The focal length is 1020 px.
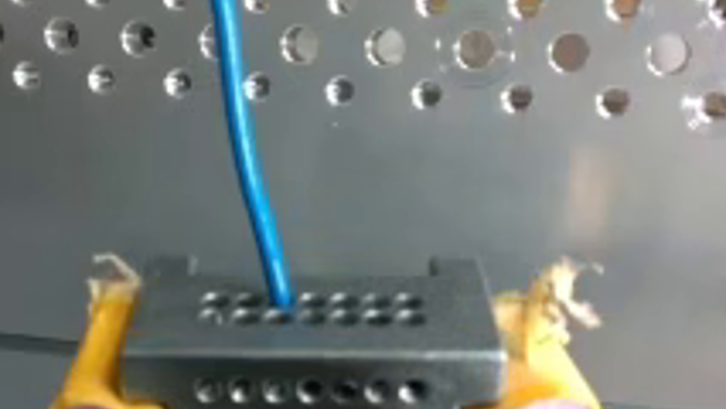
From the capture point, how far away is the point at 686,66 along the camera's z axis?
22.0cm

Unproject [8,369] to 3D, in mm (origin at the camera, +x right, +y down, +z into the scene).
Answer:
(-95, 44, 268)

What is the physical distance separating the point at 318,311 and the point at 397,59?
4.92 inches

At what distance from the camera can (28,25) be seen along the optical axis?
0.249m

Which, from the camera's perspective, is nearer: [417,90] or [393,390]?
[393,390]

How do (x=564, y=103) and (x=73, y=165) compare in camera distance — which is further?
(x=73, y=165)

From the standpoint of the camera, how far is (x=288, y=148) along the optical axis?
0.241 metres

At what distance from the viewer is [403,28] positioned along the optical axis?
231mm

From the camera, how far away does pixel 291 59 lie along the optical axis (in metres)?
0.238

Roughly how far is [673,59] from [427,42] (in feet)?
0.170

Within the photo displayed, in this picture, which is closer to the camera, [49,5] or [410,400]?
[410,400]

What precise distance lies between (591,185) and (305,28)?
7.3 cm

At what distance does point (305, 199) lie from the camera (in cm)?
24.2

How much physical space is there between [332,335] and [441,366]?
1.2 cm

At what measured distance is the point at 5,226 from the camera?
260 mm

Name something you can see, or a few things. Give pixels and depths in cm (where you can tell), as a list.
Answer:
- blue cable (247, 131)
- grey connector (311, 362): 10.9 cm

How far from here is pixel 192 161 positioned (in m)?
0.247

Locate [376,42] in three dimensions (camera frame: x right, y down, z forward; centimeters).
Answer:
(0.3, -3.6, 23.3)
